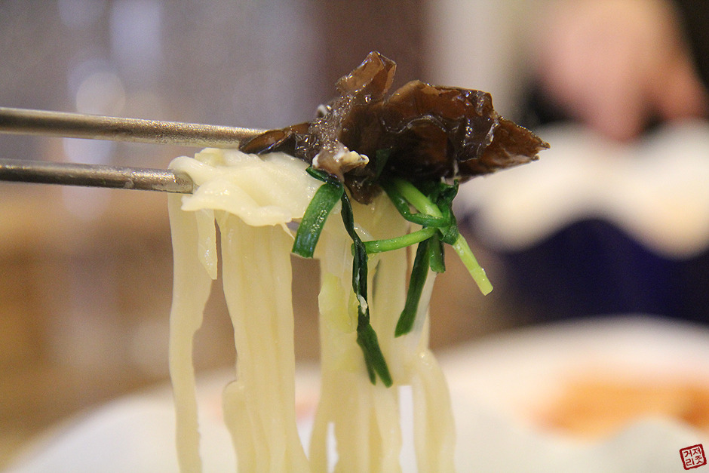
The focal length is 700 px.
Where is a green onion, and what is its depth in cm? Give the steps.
Position in the image: (363, 311)
Endpoints: (345, 192), (388, 387)
Span in pixels = √((388 - 345)² + (387 - 192)²) = 200 px
Physical span ≈ 3.2 cm
Distance = focal length · physical span / span in pixels = 700 · 3.2 / 200 = 11.2 cm
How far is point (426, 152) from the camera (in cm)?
11.2
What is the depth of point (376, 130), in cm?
10.7
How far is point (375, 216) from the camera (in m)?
0.118
